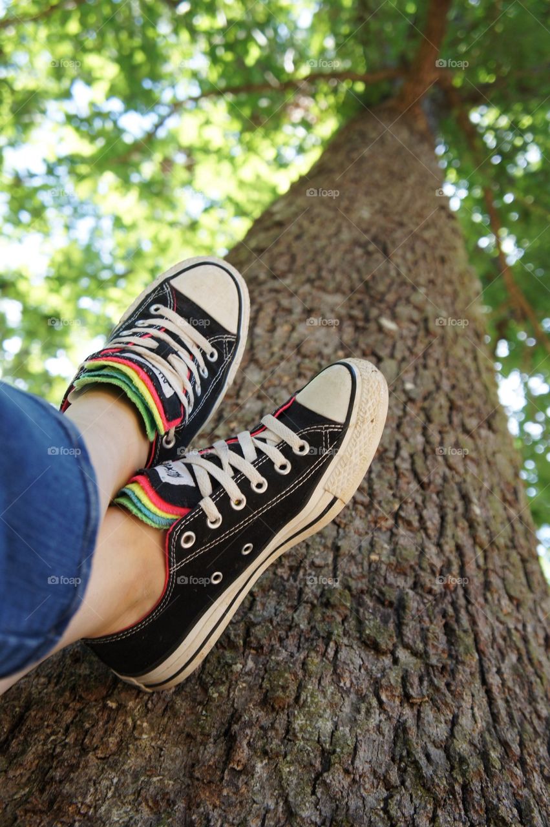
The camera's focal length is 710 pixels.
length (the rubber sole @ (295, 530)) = 25.0 centimeters
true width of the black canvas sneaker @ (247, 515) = 9.0 centimeters
